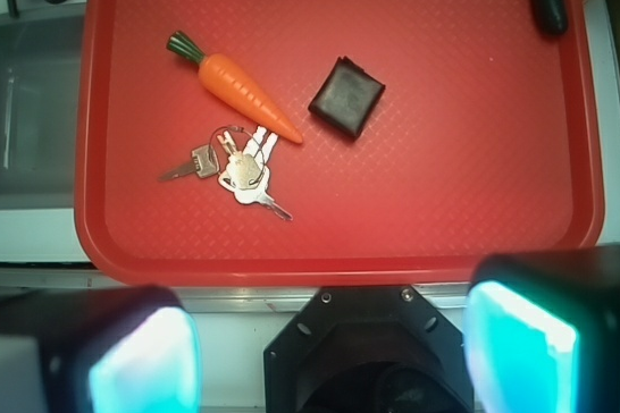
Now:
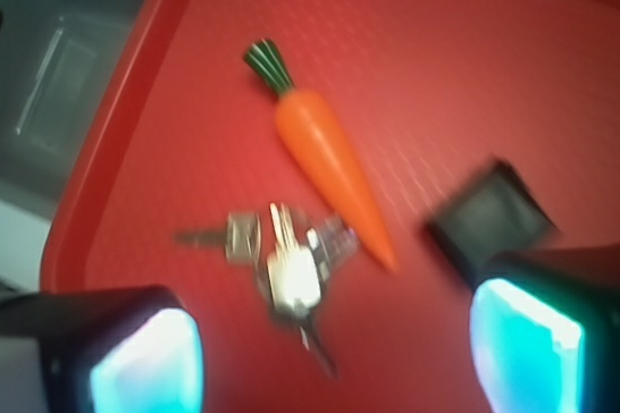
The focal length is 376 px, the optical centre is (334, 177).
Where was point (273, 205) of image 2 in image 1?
[217, 134]
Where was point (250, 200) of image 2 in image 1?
[201, 136]
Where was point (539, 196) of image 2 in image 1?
[378, 75]
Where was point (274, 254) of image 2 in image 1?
[228, 162]
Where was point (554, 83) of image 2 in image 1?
[368, 3]
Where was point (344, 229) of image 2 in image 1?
[267, 130]
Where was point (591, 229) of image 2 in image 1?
[415, 84]
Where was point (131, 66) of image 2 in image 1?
[91, 77]
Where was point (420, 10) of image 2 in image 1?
out of view
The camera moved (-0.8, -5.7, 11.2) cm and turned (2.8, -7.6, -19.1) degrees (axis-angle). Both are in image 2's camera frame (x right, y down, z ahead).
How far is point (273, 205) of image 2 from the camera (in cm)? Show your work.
In image 1: (217, 134)
Lens distortion: small
Without the rotation = (217, 134) rotated by (-2.8, 7.6, 19.1) degrees = (286, 127)
Shift in y = 127 - 205 = -78 px
Pixels from centre = 127 - 177 = -50 px
Depth = (focal length · move down - pixels from centre · move ahead) / shift = (376 · (-5.7) - (-50) · 11.2) / (-78) = (-2143.2 - (-560)) / (-78) = -1583.2 / (-78) = 20.3 cm
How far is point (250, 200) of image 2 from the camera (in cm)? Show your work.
In image 1: (201, 136)
Lens distortion: small
Without the rotation = (201, 136) rotated by (-2.8, 7.6, 19.1) degrees = (271, 124)
Shift in y = 124 - 200 = -76 px
Pixels from centre = 124 - 177 = -53 px
Depth = (focal length · move down - pixels from centre · move ahead) / shift = (376 · (-5.7) - (-53) · 11.2) / (-76) = (-2143.2 - (-593.6)) / (-76) = -1549.6 / (-76) = 20.4 cm
